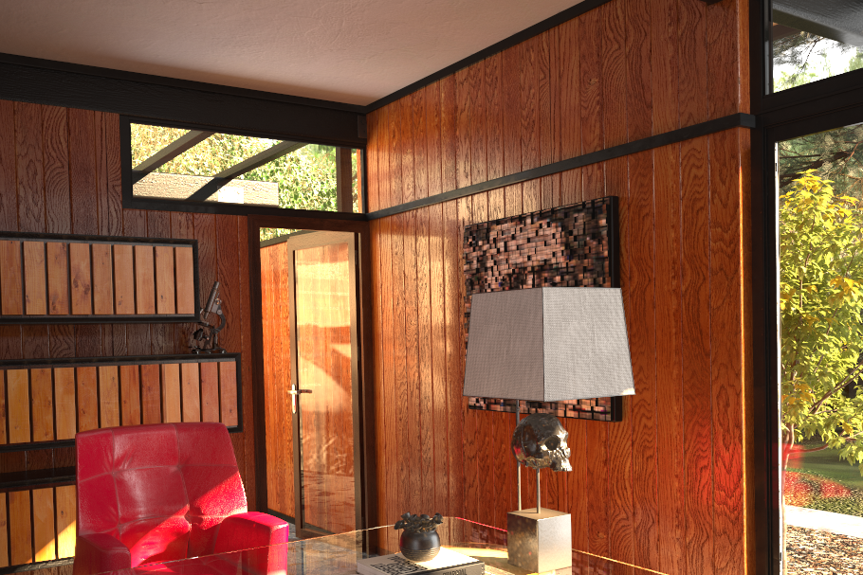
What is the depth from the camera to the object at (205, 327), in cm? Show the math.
Edge pixels: (215, 281), (214, 353)
Actual span across the line of sight ≈ 35.2 cm
Apparent span = √((215 - 214)² + (353 - 281)²) = 72 px
Focal length ≈ 840 px
Distance = focal length · actual span / apparent span = 840 · 35.2 / 72 = 410.7 cm
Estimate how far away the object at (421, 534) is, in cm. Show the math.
Edge pixels: (418, 515), (418, 561)
Actual span across the line of sight ≈ 11.4 cm
Apparent span = 561 - 515 = 46 px
Distance = focal length · actual span / apparent span = 840 · 11.4 / 46 = 208.2 cm
